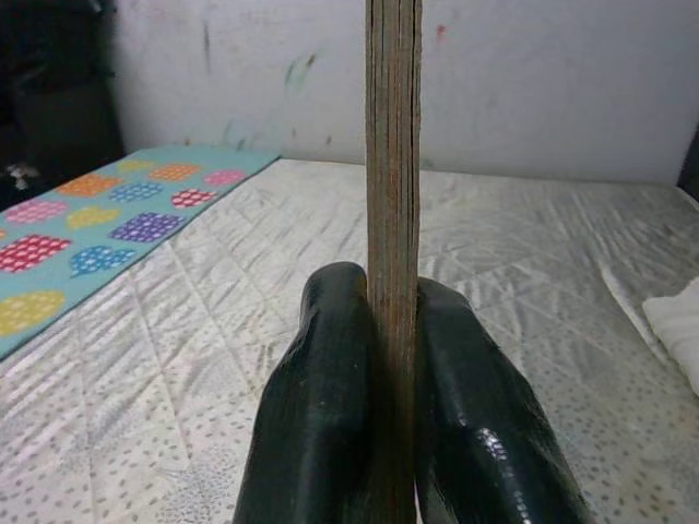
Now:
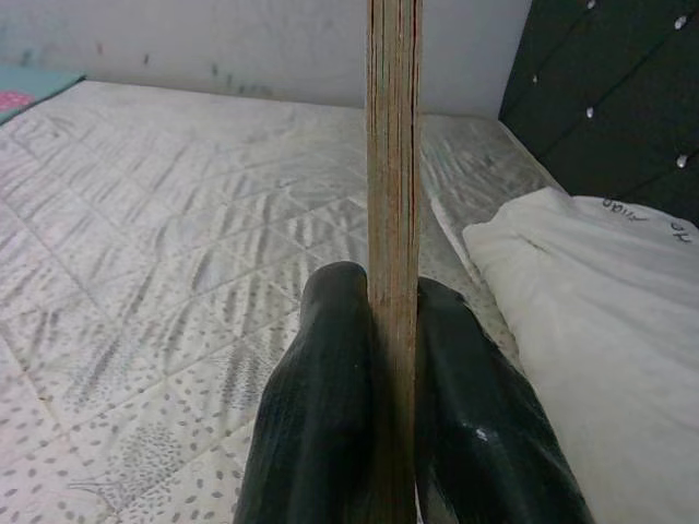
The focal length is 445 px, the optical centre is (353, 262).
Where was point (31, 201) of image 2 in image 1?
[248, 255]
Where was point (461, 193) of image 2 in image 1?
[636, 264]
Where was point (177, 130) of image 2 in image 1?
[354, 199]
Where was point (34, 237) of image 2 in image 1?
[252, 284]
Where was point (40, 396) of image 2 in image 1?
hidden
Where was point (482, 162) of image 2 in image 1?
[659, 231]
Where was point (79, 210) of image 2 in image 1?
[282, 264]
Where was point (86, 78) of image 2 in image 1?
[282, 157]
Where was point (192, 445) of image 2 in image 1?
hidden
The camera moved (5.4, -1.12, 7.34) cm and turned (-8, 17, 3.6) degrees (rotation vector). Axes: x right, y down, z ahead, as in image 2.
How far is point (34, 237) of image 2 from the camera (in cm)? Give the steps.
In image 1: (252, 284)
Lens distortion: small
Corrected for the turn = (252, 284) rotated by (8, -17, -3.6) degrees = (98, 232)
Parallax in x = 98 − 34 = 64 px
Pixels from centre = 98 − 353 = -255 px
Depth = (focal length × move right − pixels from centre × move ahead) ÷ parallax = (445 × 5.4 − (-255) × 7.34) ÷ 64 = (2403 − (-1871.7)) ÷ 64 = 4274.7 ÷ 64 = 66.8 cm
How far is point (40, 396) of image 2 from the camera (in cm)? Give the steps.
In image 1: hidden, so can't triangulate
Depth ≈ 45.5 cm
